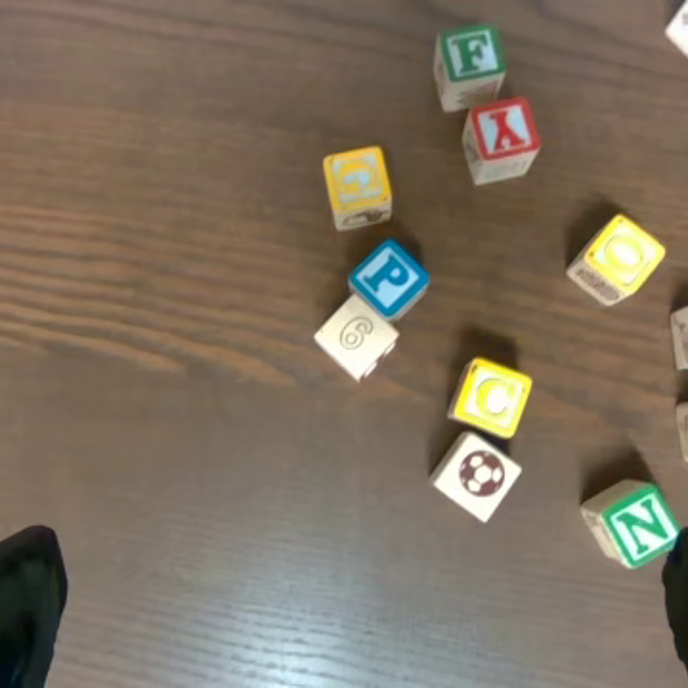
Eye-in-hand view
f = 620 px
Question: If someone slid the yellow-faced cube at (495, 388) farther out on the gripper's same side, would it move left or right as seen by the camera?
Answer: right

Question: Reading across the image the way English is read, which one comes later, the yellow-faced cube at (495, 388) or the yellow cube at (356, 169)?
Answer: the yellow-faced cube

